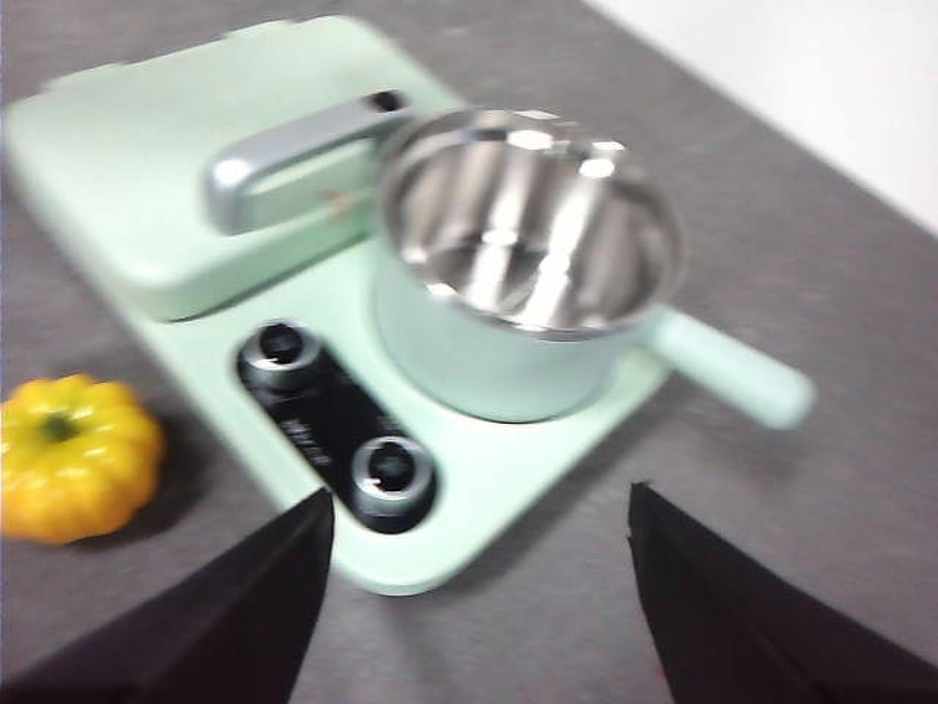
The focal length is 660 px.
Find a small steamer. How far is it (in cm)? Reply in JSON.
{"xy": [521, 277], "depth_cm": 38.7}
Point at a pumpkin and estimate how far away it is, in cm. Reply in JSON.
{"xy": [74, 455], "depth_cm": 30.3}
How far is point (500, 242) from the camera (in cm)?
39.4
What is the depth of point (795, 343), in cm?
51.4
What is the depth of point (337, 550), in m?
0.299
